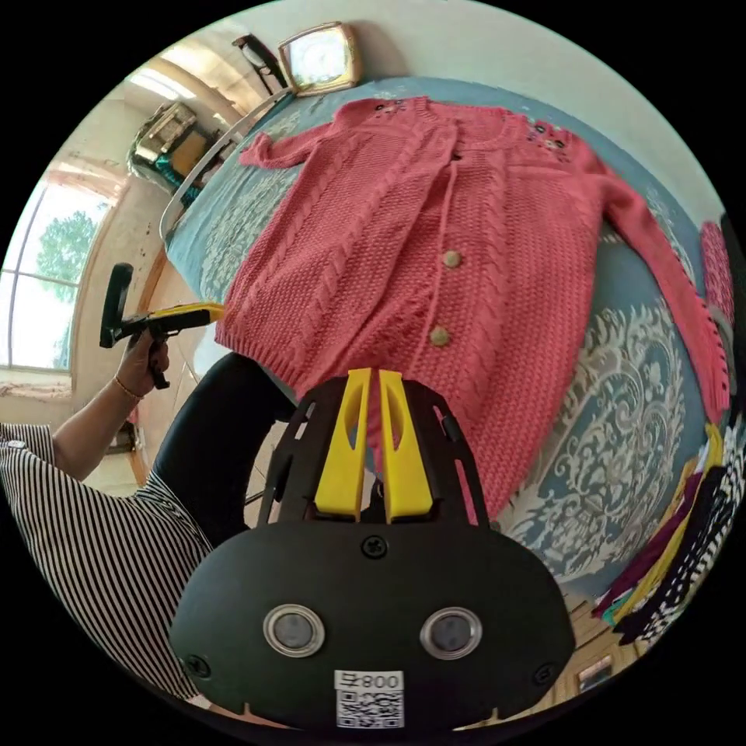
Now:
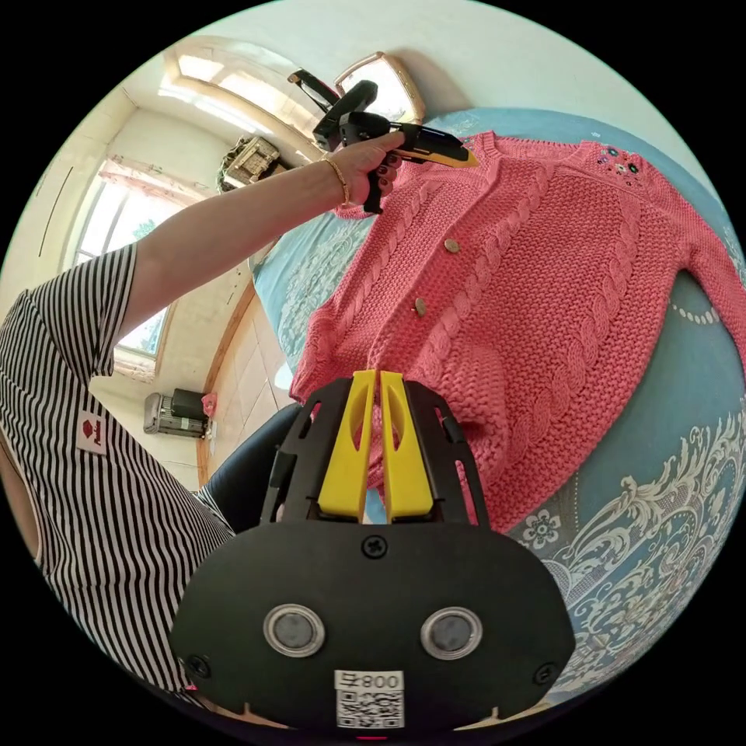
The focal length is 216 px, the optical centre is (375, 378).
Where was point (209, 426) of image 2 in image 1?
[136, 434]
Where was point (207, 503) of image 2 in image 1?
[157, 491]
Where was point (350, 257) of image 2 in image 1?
[277, 201]
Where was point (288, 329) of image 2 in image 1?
[212, 281]
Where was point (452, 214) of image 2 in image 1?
[384, 160]
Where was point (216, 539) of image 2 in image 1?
[179, 521]
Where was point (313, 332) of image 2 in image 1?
[247, 266]
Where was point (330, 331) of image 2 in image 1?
[264, 265]
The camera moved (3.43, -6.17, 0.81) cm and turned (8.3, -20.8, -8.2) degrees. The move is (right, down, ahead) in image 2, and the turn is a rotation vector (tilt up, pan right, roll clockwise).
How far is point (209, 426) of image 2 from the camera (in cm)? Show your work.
In image 1: (136, 434)
Lens distortion: too large to triangulate
Depth by eye ≈ 255.7 cm
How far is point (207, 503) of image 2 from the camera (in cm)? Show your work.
In image 1: (157, 491)
Lens distortion: too large to triangulate
Depth by eye ≈ 28.2 cm
